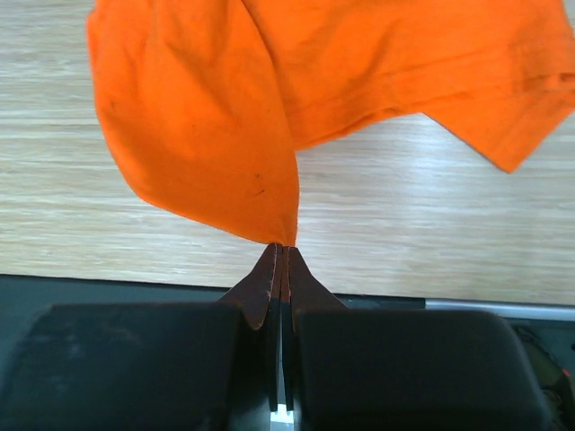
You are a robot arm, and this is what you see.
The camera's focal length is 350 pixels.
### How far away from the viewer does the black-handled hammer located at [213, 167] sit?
I don't see the black-handled hammer anywhere in the frame.

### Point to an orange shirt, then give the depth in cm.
[207, 117], 22.3 cm

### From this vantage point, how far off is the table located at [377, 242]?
About 26.1 cm

